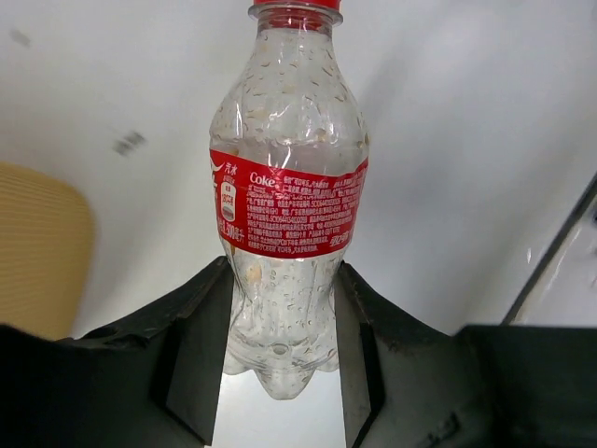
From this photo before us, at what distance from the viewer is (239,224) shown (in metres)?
0.119

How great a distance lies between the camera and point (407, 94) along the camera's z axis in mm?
324

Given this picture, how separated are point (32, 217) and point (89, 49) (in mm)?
182

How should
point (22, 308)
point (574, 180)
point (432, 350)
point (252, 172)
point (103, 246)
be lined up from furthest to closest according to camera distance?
point (103, 246) > point (574, 180) > point (22, 308) > point (252, 172) > point (432, 350)

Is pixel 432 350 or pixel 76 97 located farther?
pixel 76 97

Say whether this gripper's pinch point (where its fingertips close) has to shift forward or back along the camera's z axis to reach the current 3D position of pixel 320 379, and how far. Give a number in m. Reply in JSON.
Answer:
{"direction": "forward", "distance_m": 0.175}

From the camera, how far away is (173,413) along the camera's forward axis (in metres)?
0.078

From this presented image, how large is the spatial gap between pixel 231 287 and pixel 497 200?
26.8 centimetres

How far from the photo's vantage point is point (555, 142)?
312mm

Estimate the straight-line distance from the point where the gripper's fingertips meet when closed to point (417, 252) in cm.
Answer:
20.3

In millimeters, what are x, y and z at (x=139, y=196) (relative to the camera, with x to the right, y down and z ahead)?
(-151, -29, 346)

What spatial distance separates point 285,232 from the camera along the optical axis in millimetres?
115

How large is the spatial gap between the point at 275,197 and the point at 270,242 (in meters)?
0.015

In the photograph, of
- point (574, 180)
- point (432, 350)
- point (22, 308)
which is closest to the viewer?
point (432, 350)

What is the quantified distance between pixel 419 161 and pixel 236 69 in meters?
0.188

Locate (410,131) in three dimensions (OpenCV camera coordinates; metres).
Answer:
(0.099, -0.085, 0.323)

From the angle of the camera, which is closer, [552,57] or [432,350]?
[432,350]

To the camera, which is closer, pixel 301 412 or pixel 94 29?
pixel 301 412

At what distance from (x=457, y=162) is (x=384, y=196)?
69 millimetres

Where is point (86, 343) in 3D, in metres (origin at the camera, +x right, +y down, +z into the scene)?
(-0.036, 0.020, 0.062)

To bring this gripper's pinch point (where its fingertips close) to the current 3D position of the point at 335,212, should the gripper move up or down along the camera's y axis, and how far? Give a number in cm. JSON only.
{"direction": "up", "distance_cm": 2.2}

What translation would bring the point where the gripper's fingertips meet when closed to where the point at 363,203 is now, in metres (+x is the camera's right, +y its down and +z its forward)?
(0.064, -0.038, 0.176)

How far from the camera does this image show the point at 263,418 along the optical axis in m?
0.329

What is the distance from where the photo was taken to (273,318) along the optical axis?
130 millimetres

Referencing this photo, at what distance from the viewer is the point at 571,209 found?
30.9 centimetres

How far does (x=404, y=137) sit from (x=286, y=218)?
244 mm

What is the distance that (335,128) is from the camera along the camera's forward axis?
113mm
